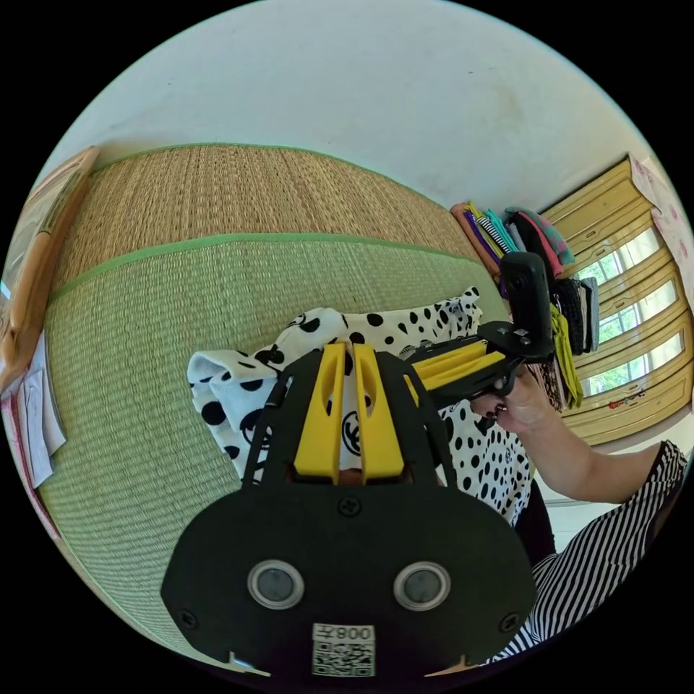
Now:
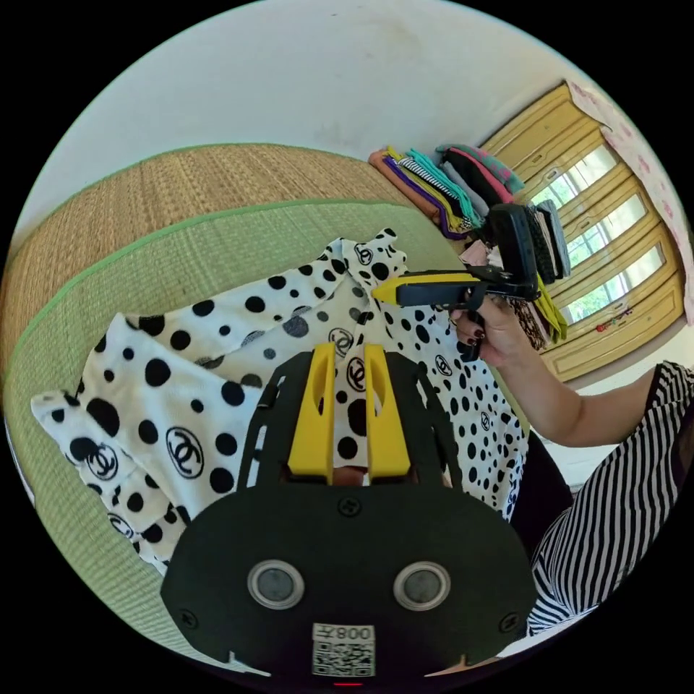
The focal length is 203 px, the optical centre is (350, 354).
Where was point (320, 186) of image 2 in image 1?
[426, 234]
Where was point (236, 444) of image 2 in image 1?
hidden
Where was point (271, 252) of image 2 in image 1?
[405, 288]
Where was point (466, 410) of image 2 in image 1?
[498, 441]
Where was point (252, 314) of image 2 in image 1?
[400, 335]
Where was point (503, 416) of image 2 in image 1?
[518, 456]
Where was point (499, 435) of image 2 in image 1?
[513, 470]
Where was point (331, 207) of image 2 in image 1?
[434, 257]
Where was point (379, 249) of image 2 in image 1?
[467, 305]
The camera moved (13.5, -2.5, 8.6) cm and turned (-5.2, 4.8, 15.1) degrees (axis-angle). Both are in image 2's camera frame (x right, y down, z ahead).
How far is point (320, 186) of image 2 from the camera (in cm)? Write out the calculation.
In image 1: (426, 234)
Lens distortion: too large to triangulate
Depth ≈ 36.0 cm
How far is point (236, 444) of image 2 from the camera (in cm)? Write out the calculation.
In image 1: hidden, so can't triangulate
Depth ≈ 14.7 cm
